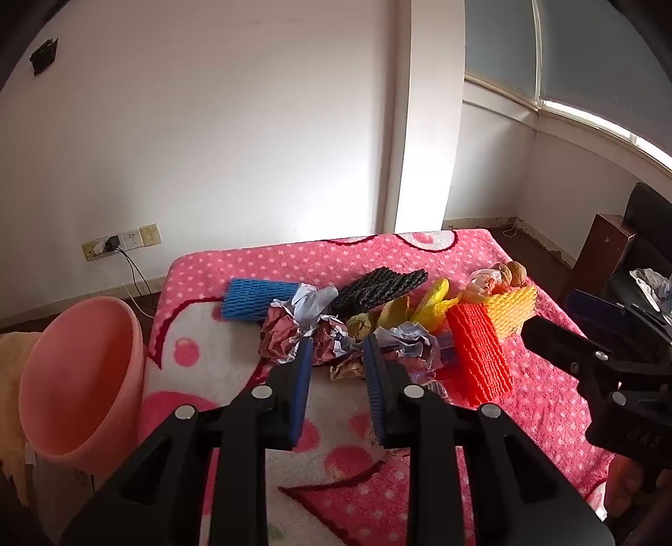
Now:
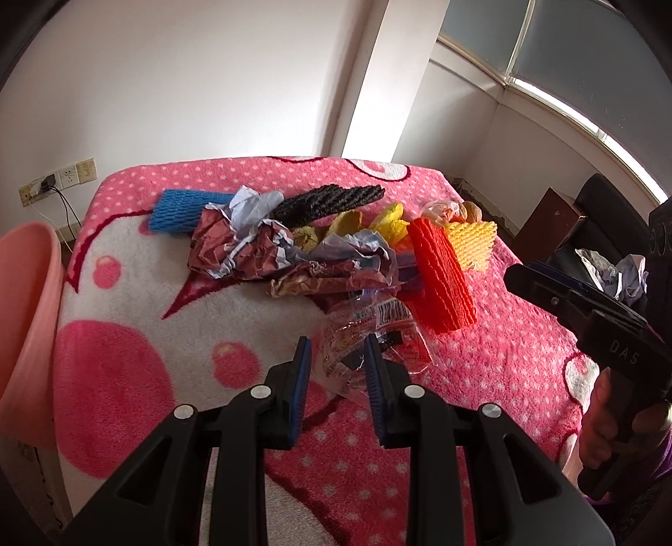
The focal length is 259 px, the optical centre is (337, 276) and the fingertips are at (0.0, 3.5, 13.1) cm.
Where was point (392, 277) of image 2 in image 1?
[432, 360]
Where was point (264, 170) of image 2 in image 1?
[321, 255]
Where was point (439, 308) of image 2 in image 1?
[473, 385]
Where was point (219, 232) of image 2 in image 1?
[285, 326]
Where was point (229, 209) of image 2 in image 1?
[292, 306]
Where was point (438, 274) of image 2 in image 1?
[472, 355]
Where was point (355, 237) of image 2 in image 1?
[400, 328]
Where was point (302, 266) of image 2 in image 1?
[355, 354]
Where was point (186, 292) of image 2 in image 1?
[258, 374]
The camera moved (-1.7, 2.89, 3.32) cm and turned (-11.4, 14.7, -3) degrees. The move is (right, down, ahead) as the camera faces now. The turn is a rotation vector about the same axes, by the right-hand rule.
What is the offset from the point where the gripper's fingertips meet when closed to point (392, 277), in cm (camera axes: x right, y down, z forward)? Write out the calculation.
Match in image 1: (432, 360)
Lens distortion: too large to triangulate
Estimated depth ≈ 18.9 cm
Right of the camera = (x − centre x) × depth ÷ focal length = (392 − 337) × 18.9 ÷ 259 = 4.0 cm
Down from the camera = (y − centre y) × depth ÷ focal length = (277 − 276) × 18.9 ÷ 259 = 0.1 cm
Offset = (right, down, depth) − fingertips = (4.0, 0.1, 18.9) − (0.0, 3.5, 13.1) = (4.0, -3.4, 5.8) cm
Would closing now pinch that exact spot? no
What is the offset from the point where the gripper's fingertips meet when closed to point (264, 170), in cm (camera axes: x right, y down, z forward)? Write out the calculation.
Match in image 1: (321, 255)
Lens distortion: too large to triangulate
Estimated depth ≈ 28.3 cm
Right of the camera ≈ -8.7 cm
Down from the camera ≈ -12.7 cm
Offset = (right, down, depth) − fingertips = (-8.7, -12.7, 28.3) − (0.0, 3.5, 13.1) = (-8.7, -16.2, 15.2) cm
Would closing now pinch that exact spot? no
